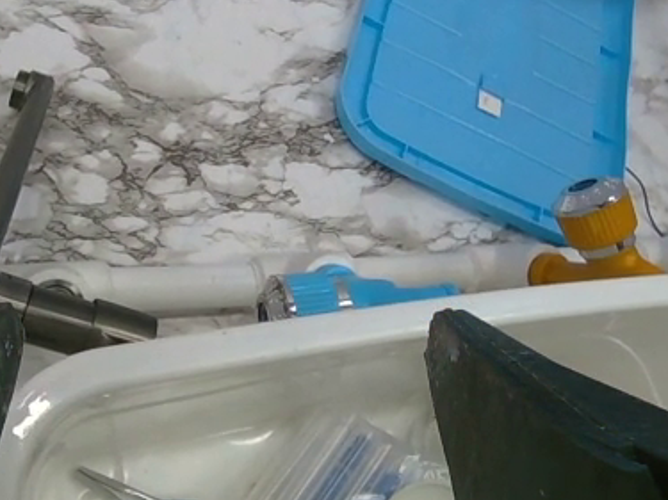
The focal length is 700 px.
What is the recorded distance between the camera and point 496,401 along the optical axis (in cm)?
11.1

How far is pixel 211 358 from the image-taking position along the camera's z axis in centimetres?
23.2

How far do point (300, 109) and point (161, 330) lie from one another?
189 millimetres

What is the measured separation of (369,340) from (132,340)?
10.6 centimetres

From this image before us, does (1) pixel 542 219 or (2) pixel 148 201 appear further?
(1) pixel 542 219

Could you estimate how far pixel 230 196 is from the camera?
0.447m

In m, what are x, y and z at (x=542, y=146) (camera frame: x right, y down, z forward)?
(0.161, -0.081, 0.563)

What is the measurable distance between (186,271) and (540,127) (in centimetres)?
32.2

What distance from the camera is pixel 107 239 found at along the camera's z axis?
405 mm

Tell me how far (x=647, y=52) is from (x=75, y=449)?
1.974ft

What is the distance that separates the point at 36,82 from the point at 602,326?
0.325 m

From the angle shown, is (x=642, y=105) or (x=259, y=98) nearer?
(x=259, y=98)

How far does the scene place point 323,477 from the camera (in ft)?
1.234

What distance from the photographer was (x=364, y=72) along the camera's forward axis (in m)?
0.519

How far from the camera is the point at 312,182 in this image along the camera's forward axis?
0.477 metres

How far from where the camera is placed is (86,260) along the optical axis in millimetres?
376

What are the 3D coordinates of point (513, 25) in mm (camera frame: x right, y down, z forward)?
(149, -187, 598)

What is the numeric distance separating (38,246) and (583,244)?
304 mm

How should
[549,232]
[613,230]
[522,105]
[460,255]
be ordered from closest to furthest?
[613,230] < [460,255] < [549,232] < [522,105]

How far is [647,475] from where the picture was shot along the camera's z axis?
0.233ft

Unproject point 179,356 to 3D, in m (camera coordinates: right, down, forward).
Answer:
(-0.052, 0.036, 0.229)

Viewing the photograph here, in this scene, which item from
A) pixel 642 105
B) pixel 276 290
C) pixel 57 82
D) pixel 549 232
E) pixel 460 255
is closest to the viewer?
pixel 276 290

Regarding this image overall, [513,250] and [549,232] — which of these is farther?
[549,232]
